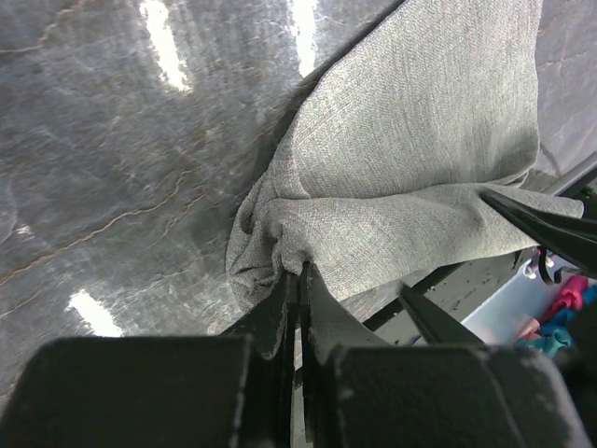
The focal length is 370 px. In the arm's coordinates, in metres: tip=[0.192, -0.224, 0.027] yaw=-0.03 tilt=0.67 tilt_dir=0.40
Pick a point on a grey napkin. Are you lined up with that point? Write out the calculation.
Grey napkin: pixel (422, 119)
Where the gripper would land, going straight down: (271, 244)
Error right in the picture ≈ 0.087 m
Error up in the picture ≈ 0.041 m
Picture right, in the arm's axes = (cos(yaw), sin(yaw)) = (cos(-0.03), sin(-0.03)) = (1.000, -0.030)
Picture up, in the arm's axes = (-sin(yaw), cos(yaw)) = (0.030, 1.000)
Move = error right · picture right + error up · picture up = 0.087 · (1.000, -0.030) + 0.041 · (0.030, 1.000) = (0.088, 0.038) m
New position = tip + move = (0.192, -0.224) + (0.088, 0.038) = (0.280, -0.186) m
Length of the move = √(0.088² + 0.038²) = 0.096 m
Lined up (within 0.02 m)? 0.096 ≥ 0.02, so no
